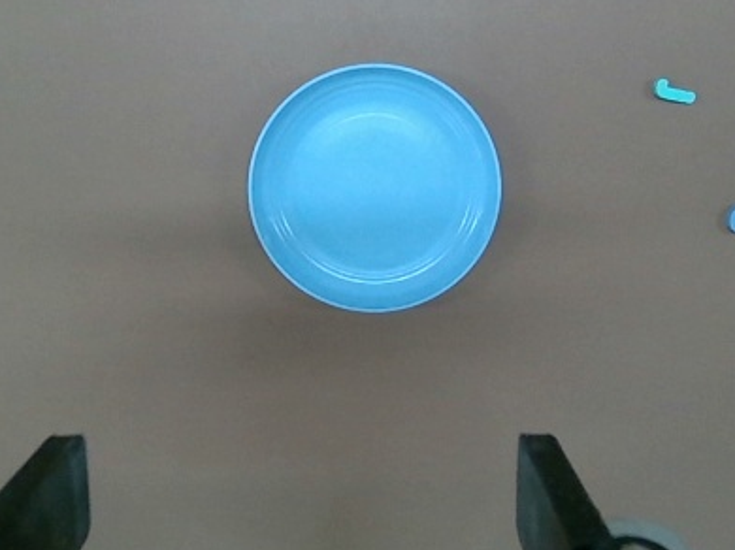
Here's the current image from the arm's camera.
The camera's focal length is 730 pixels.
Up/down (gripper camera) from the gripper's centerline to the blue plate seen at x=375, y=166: up
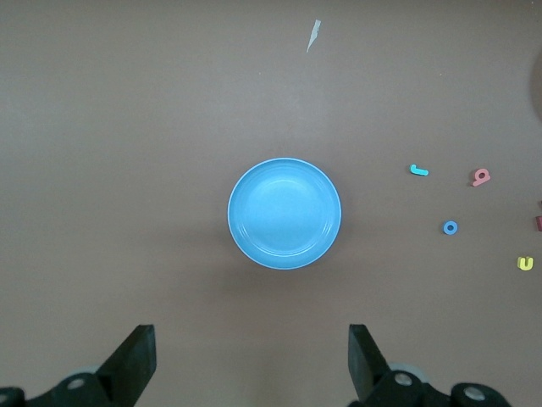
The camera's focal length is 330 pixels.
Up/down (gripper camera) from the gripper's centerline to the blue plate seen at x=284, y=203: up
